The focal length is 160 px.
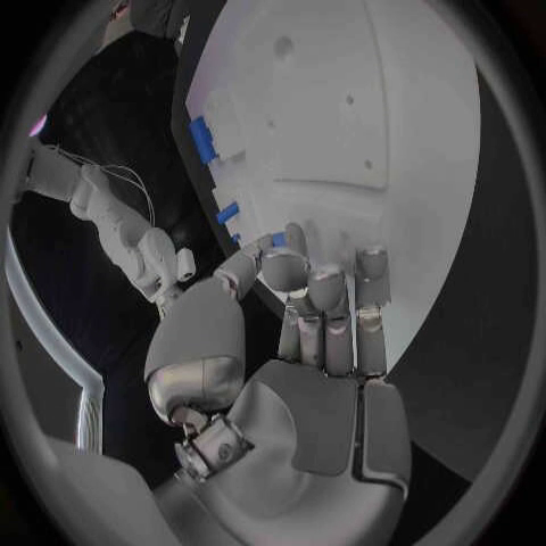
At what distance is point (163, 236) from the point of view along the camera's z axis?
0.870 ft

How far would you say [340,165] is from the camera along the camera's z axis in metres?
0.085

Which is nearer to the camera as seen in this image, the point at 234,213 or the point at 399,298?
the point at 399,298

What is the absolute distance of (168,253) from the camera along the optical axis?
26.7 centimetres

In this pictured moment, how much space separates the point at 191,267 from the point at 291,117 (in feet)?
0.912

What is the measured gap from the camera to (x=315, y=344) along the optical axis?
89 millimetres

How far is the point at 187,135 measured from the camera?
0.325m

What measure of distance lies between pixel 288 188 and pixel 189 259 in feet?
0.784

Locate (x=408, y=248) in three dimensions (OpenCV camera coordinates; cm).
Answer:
(8.9, -1.4, 7.9)

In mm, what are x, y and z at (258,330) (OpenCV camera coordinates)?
(-85, 239, 791)

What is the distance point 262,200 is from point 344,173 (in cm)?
12.6

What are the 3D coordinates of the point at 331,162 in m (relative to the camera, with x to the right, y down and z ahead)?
(0.038, -0.060, 0.089)

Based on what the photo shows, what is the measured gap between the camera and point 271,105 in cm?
9.6

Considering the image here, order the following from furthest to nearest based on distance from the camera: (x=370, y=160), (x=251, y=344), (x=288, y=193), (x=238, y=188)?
1. (x=251, y=344)
2. (x=238, y=188)
3. (x=288, y=193)
4. (x=370, y=160)

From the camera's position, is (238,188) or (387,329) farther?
(238,188)

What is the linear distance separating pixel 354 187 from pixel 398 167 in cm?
3.4

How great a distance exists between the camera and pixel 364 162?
0.236ft

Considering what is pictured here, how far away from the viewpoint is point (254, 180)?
18.4 cm

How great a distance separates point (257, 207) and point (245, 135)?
0.268ft

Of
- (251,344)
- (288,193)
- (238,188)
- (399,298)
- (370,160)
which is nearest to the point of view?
(370,160)

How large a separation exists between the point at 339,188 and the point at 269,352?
699mm

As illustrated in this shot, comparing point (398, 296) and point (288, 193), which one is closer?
point (398, 296)

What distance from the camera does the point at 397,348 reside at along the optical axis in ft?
0.419
